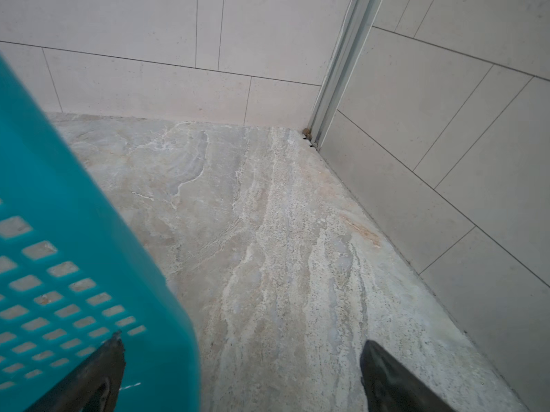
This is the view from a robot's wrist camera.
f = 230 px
The z-distance from the camera to the spot at pixel (x=307, y=19) is 379 millimetres.
The spot at pixel (x=437, y=112) is farther from the camera than the spot at pixel (x=427, y=360) by 102 millimetres.
The distance from the camera to the spot at pixel (x=281, y=303) is 192 millimetres.
The distance between the lens and the spot at pixel (x=199, y=59) is 355 millimetres.
In terms of distance to the camera, between the spot at pixel (x=83, y=113) and the spot at pixel (x=482, y=384) the larger belongs to the spot at pixel (x=83, y=113).
In the real scene, the spot at pixel (x=482, y=384) and the spot at pixel (x=437, y=112) are separated by 251 millimetres, point to point.
Straight-line distance, the spot at pixel (x=307, y=19) to the spot at pixel (x=427, y=360): 432 millimetres.
